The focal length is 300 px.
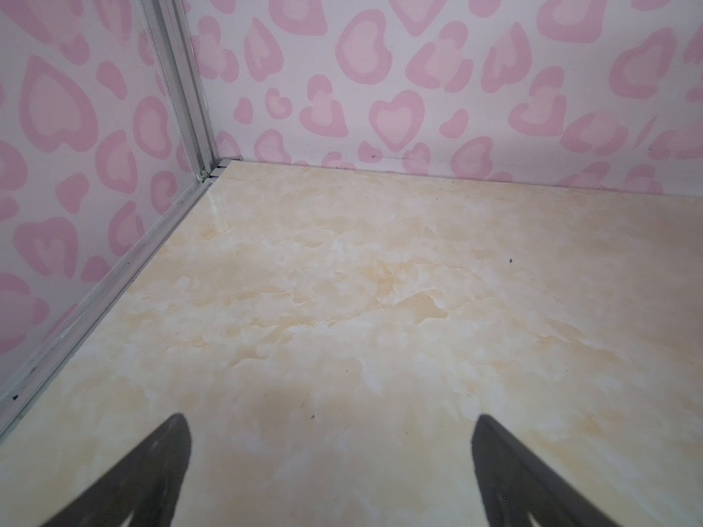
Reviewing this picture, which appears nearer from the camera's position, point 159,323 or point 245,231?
point 159,323

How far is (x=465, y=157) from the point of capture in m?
0.438

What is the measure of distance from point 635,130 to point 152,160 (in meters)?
0.618

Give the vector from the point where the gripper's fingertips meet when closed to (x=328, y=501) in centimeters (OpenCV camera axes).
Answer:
(-0.4, 7.2, 6.9)

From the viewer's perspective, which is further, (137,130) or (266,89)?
(266,89)

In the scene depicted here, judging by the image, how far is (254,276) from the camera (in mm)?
273

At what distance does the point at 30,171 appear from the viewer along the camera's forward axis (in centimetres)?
23.4

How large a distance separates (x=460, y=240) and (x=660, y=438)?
0.634ft

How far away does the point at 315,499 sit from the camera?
0.162 metres

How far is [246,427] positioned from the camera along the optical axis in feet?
0.605

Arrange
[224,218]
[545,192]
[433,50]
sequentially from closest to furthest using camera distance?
[224,218] < [433,50] < [545,192]

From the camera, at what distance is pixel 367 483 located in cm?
16.9

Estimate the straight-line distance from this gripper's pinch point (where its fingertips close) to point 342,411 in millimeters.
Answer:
110

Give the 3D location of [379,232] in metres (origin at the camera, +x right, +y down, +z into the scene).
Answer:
(0.029, -0.032, 0.329)

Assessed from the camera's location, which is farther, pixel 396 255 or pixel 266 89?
pixel 266 89

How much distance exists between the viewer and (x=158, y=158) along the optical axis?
0.380 meters

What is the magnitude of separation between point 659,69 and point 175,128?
1.963 ft

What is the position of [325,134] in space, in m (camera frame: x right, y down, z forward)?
(-0.041, -0.179, 0.434)

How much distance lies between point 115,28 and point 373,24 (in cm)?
28.5

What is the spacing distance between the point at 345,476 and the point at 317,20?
429 millimetres

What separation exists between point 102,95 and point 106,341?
0.810ft

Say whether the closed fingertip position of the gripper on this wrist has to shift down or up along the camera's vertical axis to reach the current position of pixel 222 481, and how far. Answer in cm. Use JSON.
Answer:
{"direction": "down", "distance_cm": 6.7}

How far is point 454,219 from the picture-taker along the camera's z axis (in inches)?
13.82

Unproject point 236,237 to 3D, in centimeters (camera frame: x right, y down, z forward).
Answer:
(-12.6, -2.6, 31.0)

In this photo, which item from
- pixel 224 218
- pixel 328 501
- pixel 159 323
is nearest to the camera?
pixel 328 501

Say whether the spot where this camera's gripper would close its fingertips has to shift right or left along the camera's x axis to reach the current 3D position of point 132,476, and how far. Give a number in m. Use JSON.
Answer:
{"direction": "left", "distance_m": 0.042}

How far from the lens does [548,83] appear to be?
375 millimetres
